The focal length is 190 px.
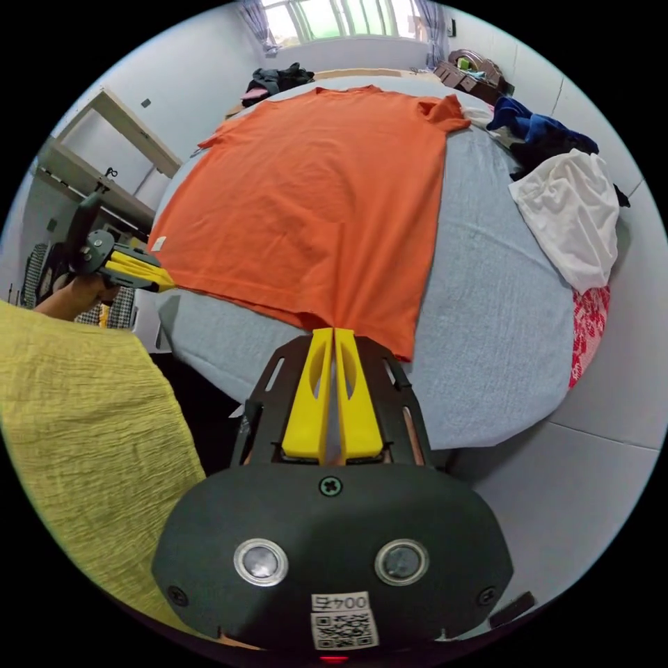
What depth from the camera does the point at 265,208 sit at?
13.00 inches

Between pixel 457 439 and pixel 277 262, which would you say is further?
pixel 277 262

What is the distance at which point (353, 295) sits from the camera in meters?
0.279

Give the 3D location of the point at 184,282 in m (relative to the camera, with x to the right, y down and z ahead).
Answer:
(-0.324, -0.122, 0.333)

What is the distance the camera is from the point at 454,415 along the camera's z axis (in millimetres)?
237

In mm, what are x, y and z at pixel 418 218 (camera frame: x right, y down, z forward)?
(138, -202, 274)

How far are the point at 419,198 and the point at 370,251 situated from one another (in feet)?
0.495

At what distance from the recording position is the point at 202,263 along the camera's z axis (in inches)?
13.12

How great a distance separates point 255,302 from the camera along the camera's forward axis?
0.299 meters

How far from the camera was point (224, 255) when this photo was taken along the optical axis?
32.7 centimetres

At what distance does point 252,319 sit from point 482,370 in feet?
1.212

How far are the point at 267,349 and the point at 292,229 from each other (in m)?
0.212

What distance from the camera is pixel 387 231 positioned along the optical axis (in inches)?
11.06

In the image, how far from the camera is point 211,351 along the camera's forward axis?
310 millimetres

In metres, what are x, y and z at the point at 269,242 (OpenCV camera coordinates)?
(-0.119, -0.173, 0.314)

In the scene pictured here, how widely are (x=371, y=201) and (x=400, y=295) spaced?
0.616ft

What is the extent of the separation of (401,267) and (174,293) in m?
0.471

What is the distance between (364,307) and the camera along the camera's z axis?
10.85 inches

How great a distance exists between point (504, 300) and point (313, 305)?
1.020ft
